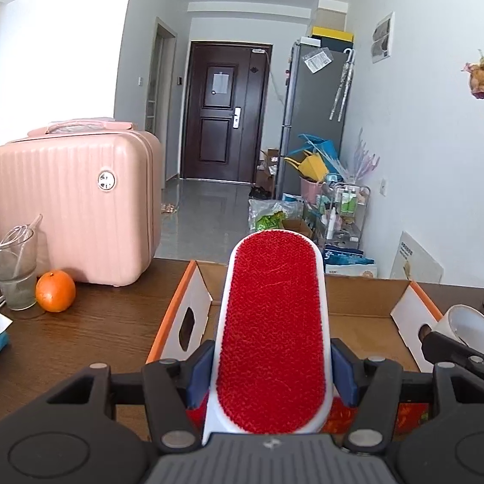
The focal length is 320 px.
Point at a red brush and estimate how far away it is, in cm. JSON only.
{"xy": [273, 325], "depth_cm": 14.3}
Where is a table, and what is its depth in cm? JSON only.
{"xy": [104, 325], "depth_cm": 38.4}
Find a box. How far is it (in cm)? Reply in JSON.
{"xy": [190, 299], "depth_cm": 37.6}
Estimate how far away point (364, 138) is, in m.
2.147
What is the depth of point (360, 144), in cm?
223.5
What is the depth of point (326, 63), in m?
2.440
